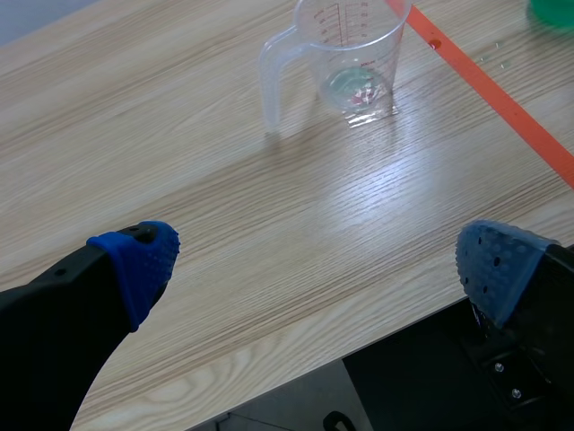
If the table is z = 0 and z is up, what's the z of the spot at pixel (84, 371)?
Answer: 19.9cm.
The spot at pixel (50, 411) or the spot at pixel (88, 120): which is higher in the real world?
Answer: The spot at pixel (50, 411).
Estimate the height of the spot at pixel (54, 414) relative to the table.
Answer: 20.4cm.
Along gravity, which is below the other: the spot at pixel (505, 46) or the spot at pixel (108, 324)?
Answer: The spot at pixel (505, 46).
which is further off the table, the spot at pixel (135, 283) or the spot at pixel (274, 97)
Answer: The spot at pixel (135, 283).
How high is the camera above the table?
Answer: 26.8cm.
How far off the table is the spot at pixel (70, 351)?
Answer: 20.4cm.
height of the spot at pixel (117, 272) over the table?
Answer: 19.8cm.
